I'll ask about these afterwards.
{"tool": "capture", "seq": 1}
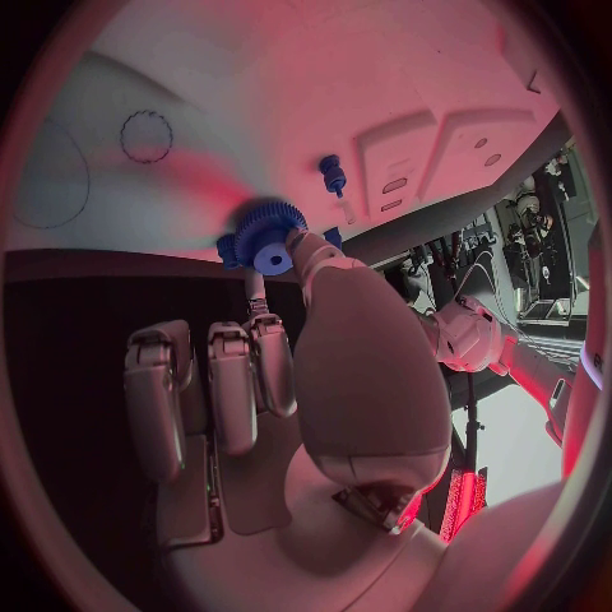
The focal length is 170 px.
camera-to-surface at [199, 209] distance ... 9.4 centimetres
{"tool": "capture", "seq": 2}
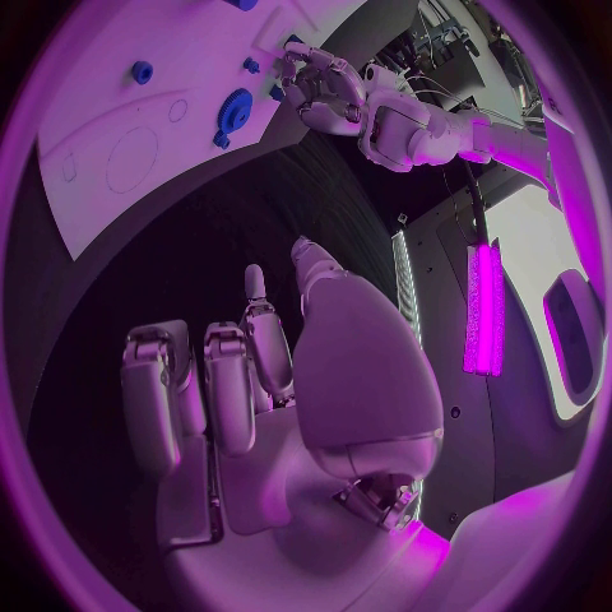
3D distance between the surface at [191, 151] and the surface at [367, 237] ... 204.7 centimetres
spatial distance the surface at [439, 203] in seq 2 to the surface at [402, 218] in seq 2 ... 68.0 centimetres
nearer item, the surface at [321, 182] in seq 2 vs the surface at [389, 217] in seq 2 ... The surface at [321, 182] in seq 2
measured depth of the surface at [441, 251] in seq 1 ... 60.6 centimetres
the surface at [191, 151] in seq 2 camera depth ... 17.5 centimetres
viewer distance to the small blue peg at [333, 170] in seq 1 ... 9.2 centimetres
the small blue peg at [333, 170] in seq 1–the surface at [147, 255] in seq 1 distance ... 15.3 centimetres
